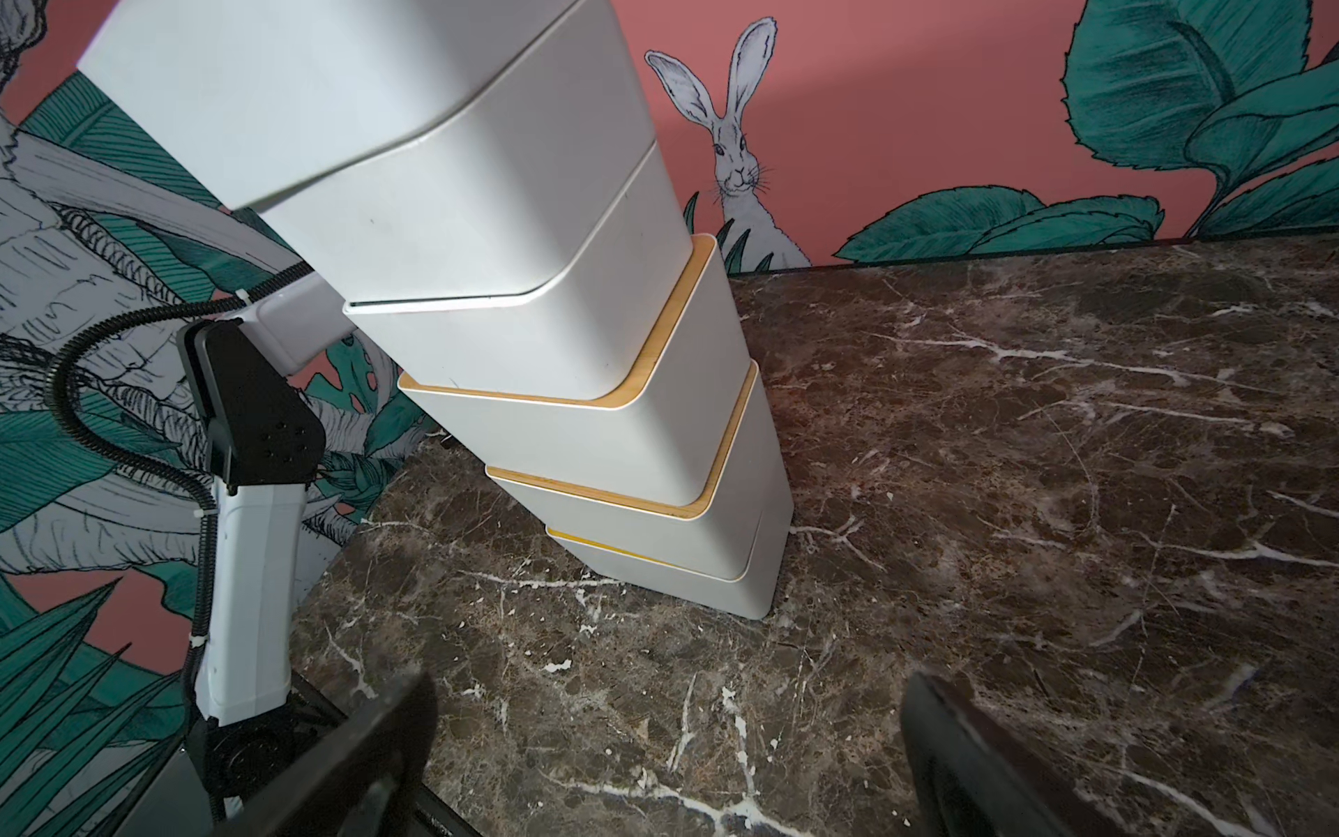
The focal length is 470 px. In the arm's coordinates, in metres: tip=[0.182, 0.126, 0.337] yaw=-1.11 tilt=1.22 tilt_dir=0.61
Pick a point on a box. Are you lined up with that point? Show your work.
Box: at (555, 341)
Spot straight below the gripper: (840, 828)
Error right in the picture: about -0.054 m
Error up in the picture: about 0.136 m
Picture right, in the arm's axes = (cos(yaw), sin(yaw)) = (cos(-1.11), sin(-1.11)) = (0.445, -0.896)
Picture up, in the arm's axes = (-sin(yaw), cos(yaw)) = (0.896, 0.445)
Move = error right * picture right + error up * picture up = -0.054 * (0.445, -0.896) + 0.136 * (0.896, 0.445) = (0.098, 0.109) m
Target = tip + move = (0.182, 0.126) + (0.098, 0.109) = (0.280, 0.235) m
Length of the move = sqrt(0.098^2 + 0.109^2) = 0.147 m
Lined up (within 0.02 m)? 0.147 >= 0.02, so no
